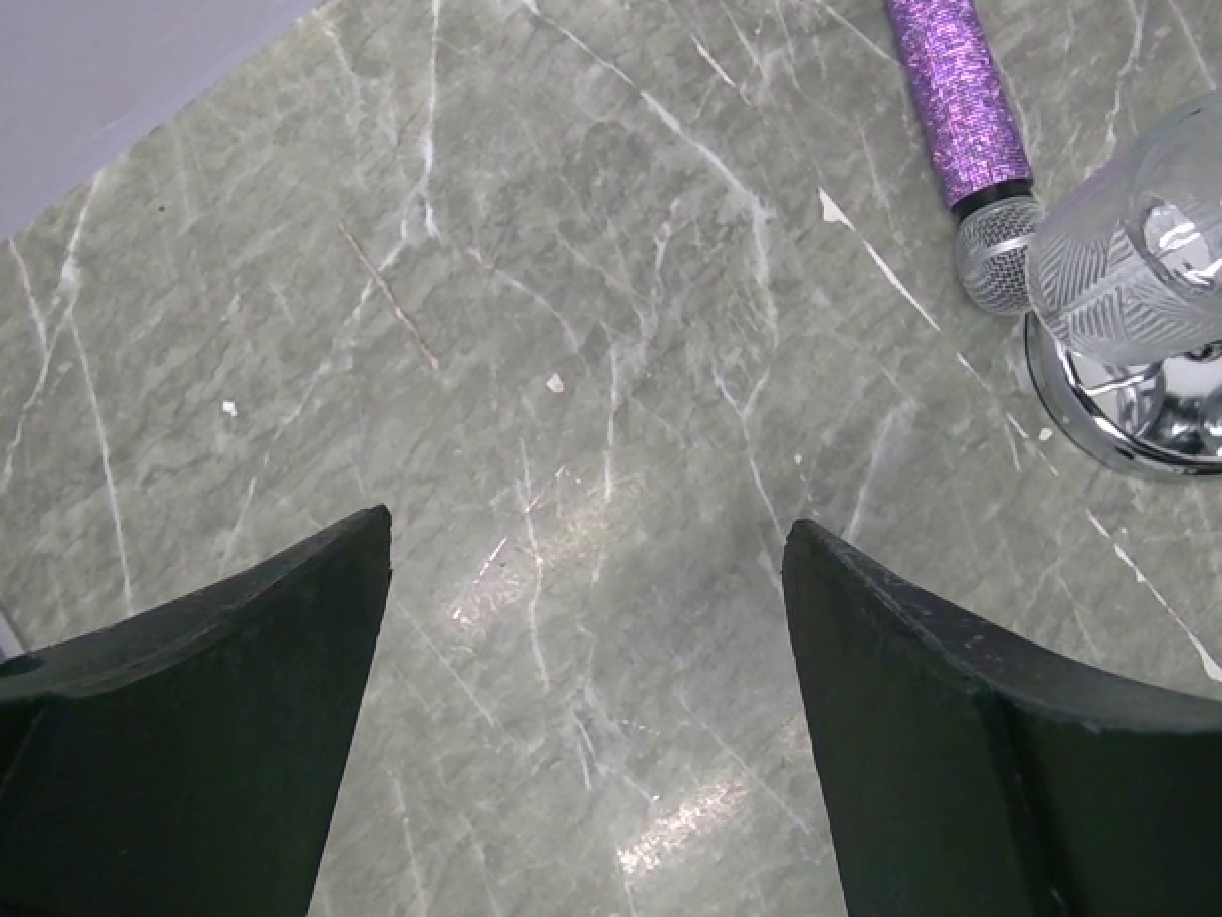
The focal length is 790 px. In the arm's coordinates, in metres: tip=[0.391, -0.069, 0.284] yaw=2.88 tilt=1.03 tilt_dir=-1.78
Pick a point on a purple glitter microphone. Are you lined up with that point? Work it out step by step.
Purple glitter microphone: at (951, 83)
Spot straight below the gripper: (651, 546)
Error right in the image ~ 0.152 m
Error up in the image ~ 0.233 m
Image right, in the arm's axes = (cos(yaw), sin(yaw)) = (cos(2.88), sin(2.88)) = (-0.966, 0.259)
Image up, in the arm's axes = (-sin(yaw), cos(yaw)) = (-0.259, -0.966)
Move = error right * image right + error up * image up = 0.152 * (-0.966, 0.259) + 0.233 * (-0.259, -0.966) = (-0.207, -0.186) m
Target = tip + move = (0.391, -0.069) + (-0.207, -0.186) = (0.184, -0.255) m
Length of the move = sqrt((-0.207)**2 + (-0.186)**2) = 0.278 m
Lined up (within 0.02 m)? 0.278 >= 0.02, so no
